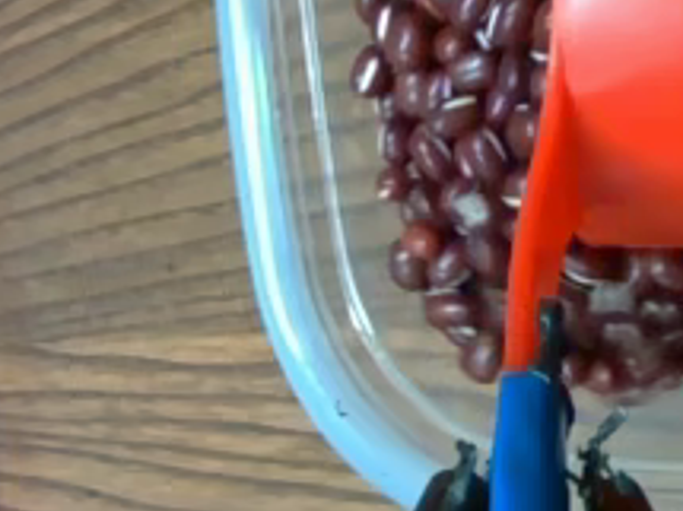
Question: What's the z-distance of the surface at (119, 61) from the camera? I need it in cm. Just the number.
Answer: 27.2

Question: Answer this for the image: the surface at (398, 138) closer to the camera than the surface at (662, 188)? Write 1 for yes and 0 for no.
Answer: 0

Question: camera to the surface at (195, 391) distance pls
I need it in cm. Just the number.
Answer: 26.5

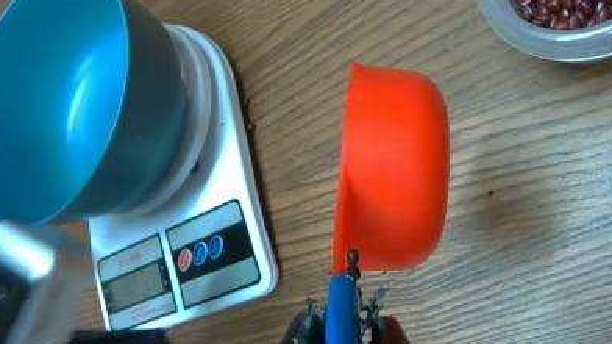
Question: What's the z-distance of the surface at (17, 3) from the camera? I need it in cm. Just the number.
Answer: 35.7

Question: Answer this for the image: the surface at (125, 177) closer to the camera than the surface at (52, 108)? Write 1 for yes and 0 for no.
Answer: 1

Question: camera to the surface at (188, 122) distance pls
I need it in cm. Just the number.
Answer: 34.0

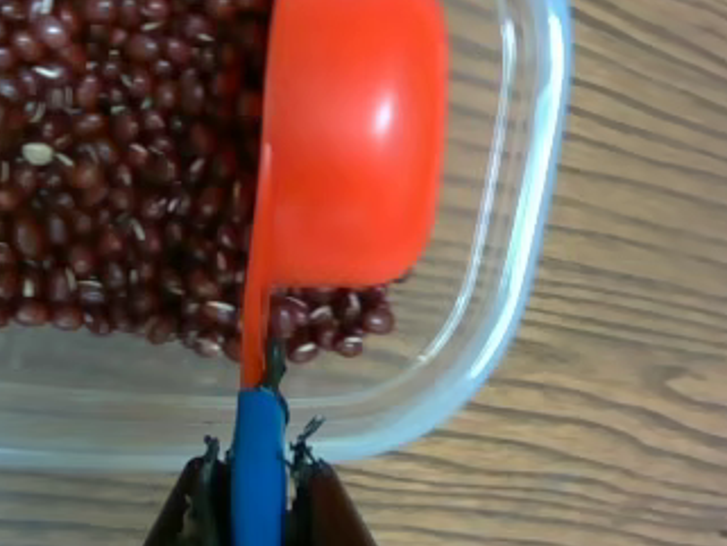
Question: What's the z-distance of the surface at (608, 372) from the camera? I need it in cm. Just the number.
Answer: 27.0

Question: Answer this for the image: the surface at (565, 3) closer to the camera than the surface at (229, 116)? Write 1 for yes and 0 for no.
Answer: 0

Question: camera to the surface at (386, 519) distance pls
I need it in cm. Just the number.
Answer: 23.5

